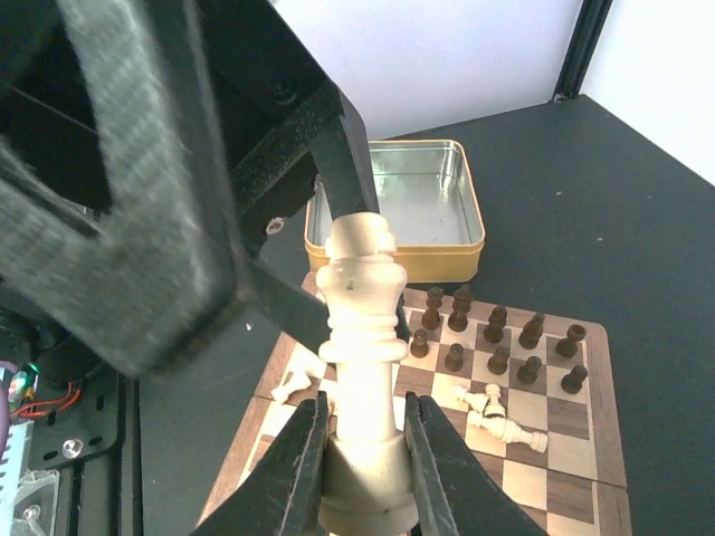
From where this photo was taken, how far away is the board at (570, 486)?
~0.310 meters.

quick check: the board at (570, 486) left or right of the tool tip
Right.

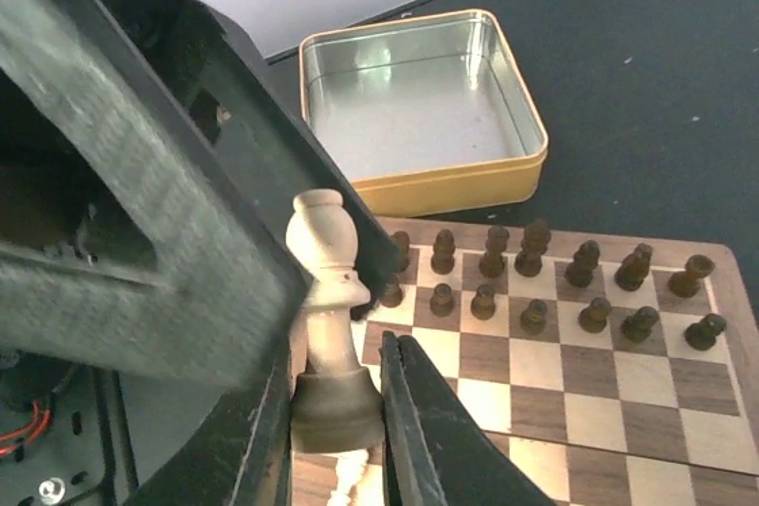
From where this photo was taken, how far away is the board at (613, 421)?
~0.300 meters.

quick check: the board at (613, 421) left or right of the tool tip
Right.

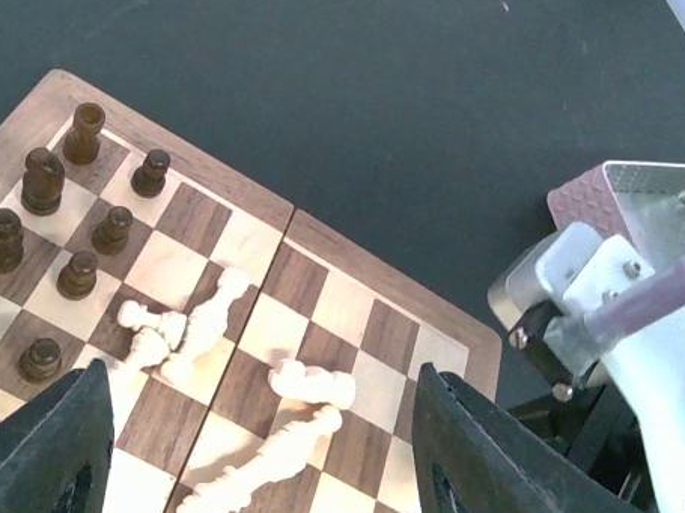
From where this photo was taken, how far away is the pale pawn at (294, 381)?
~0.257 meters.

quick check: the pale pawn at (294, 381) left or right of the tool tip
Right.

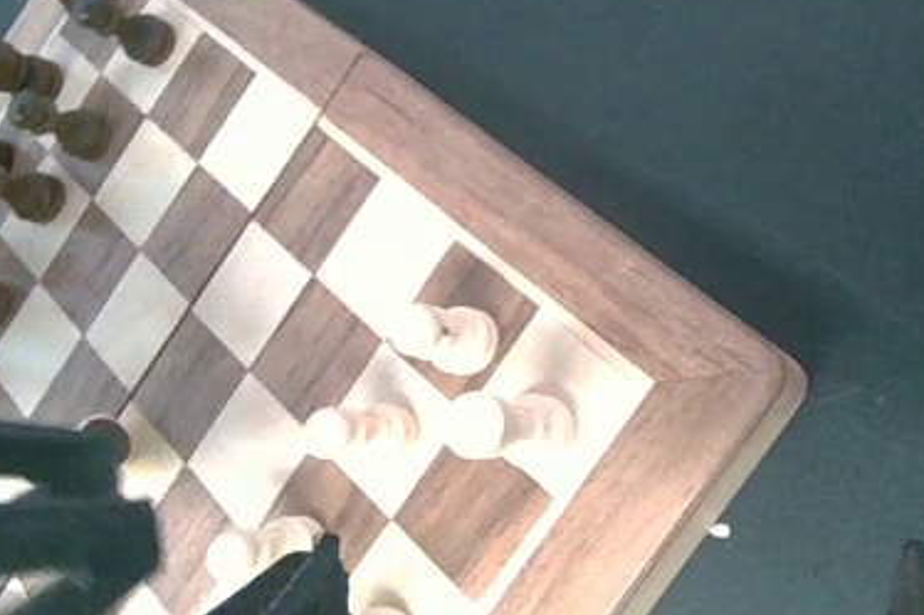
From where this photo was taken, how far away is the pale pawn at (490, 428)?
~0.186 meters.

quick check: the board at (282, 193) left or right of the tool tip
Left.

